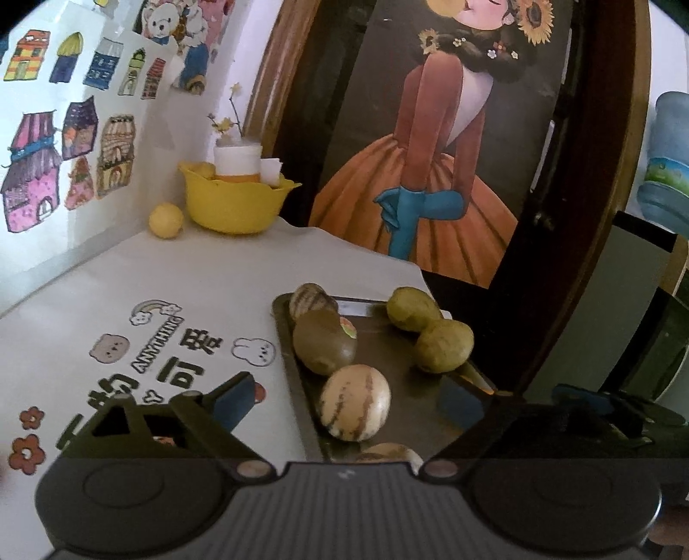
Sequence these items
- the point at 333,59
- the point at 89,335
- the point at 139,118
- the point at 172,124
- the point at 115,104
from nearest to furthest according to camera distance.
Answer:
the point at 89,335 → the point at 115,104 → the point at 139,118 → the point at 172,124 → the point at 333,59

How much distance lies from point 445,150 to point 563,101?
18.43 inches

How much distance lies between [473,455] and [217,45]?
0.668 metres

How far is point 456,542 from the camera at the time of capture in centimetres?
3.7

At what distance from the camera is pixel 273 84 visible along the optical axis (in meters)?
0.523

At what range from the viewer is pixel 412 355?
0.341 metres

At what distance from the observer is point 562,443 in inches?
2.34

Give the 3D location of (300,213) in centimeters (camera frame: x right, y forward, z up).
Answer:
(-13.1, 87.5, 24.1)

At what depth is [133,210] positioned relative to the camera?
1.247ft

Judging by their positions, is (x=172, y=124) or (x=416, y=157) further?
(x=416, y=157)

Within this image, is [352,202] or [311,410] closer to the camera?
[311,410]

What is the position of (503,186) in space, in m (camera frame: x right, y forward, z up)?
(0.464, 0.822, 0.332)

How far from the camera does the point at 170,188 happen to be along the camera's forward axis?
478mm

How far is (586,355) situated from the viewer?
0.634 meters

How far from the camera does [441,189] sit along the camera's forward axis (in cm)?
83.3

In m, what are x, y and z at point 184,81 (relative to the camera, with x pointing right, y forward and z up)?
(-0.263, 0.379, 0.353)

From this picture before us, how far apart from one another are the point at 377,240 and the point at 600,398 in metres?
0.771

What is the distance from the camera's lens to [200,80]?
16.76 inches

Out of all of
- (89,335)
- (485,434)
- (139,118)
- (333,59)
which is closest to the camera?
(485,434)

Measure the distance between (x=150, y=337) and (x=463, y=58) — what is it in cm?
95.5

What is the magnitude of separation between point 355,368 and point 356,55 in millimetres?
828

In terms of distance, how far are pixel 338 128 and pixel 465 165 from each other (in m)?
0.365

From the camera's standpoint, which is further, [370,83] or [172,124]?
[370,83]
